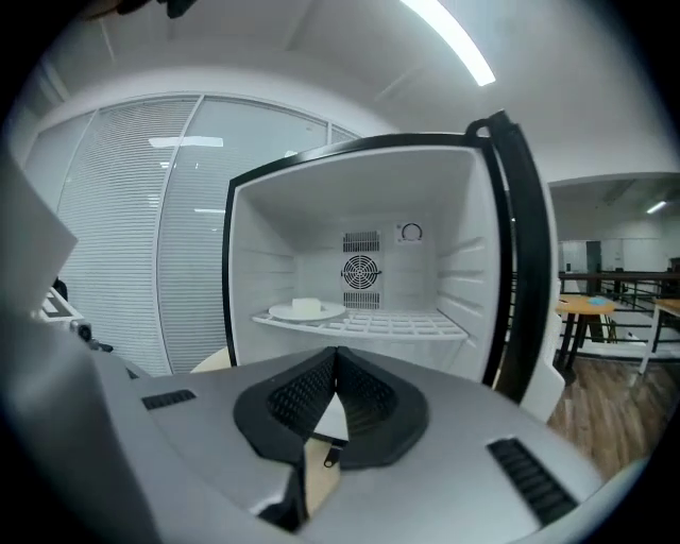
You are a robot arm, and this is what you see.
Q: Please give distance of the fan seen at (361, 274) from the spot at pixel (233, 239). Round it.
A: Approx. 28 centimetres
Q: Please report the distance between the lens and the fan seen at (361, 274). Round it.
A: Approx. 38 centimetres
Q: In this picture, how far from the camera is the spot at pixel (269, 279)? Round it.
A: Approx. 33 centimetres
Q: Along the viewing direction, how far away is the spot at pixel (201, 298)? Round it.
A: Approx. 76 centimetres
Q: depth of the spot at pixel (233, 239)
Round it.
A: Approx. 24 centimetres
